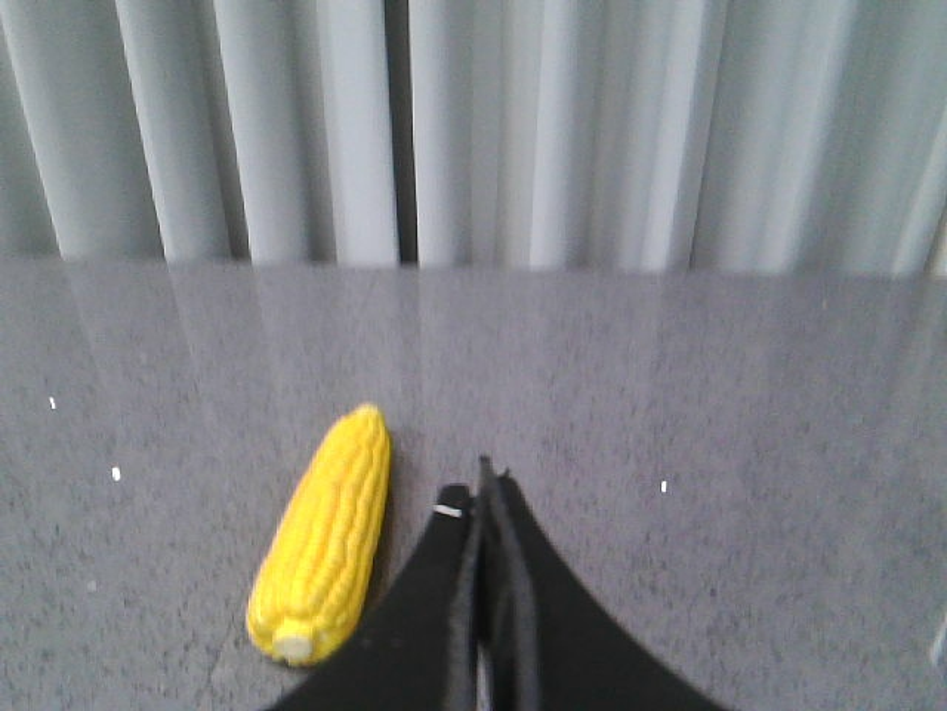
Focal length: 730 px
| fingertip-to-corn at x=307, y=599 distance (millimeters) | 227 |
